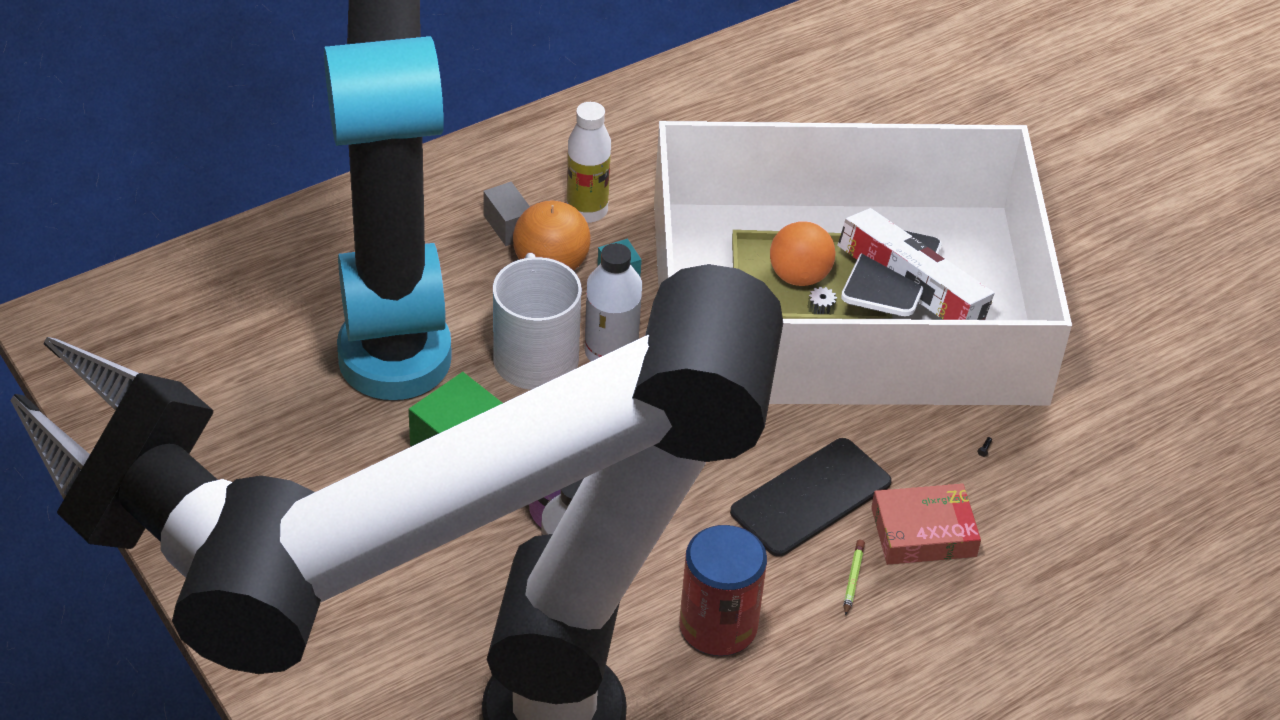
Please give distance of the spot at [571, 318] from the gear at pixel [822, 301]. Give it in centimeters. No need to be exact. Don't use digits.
Twenty-nine centimetres
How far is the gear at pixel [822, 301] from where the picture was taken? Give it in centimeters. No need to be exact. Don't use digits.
Two hundred thirty-six centimetres
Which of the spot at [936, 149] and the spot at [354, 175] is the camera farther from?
The spot at [936, 149]
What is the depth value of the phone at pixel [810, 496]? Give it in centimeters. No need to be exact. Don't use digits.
Two hundred twenty centimetres
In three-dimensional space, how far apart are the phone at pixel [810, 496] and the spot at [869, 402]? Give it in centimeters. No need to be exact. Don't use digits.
Fifteen centimetres
